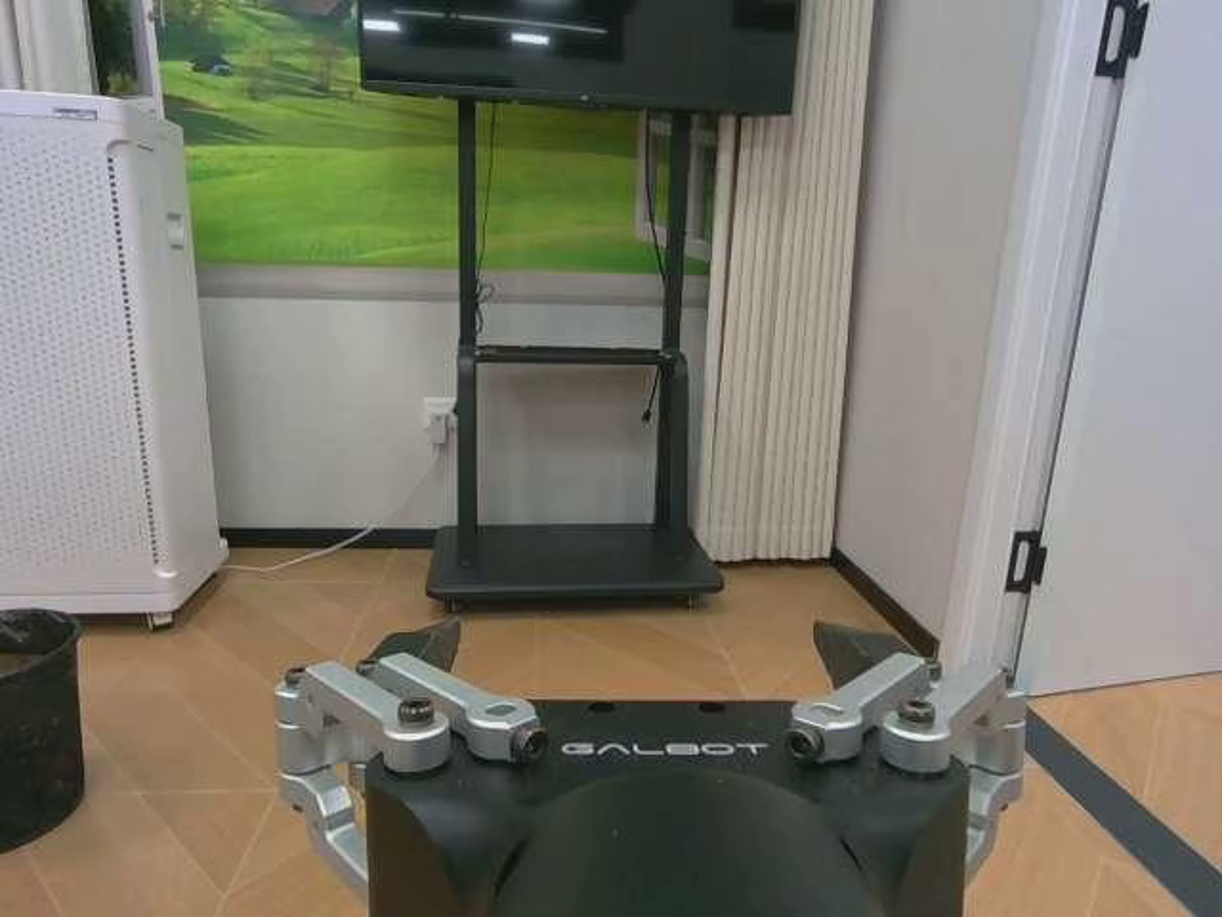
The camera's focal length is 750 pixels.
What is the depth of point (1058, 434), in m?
1.365
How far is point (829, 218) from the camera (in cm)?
184.5
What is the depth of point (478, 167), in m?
1.873
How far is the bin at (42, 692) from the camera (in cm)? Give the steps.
Real size ≈ 31.9 cm
Edges: (42, 610), (42, 835)
Apparent size = 835 - 610 = 225 px
Distance = focal length × real size / apparent size = 750 × 31.9 / 225 = 106.3 cm
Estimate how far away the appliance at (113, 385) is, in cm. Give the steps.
Real size ≈ 99.5 cm
Edges: (113, 98), (113, 614)
Apparent size = 614 - 98 = 516 px
Distance = focal length × real size / apparent size = 750 × 99.5 / 516 = 144.6 cm
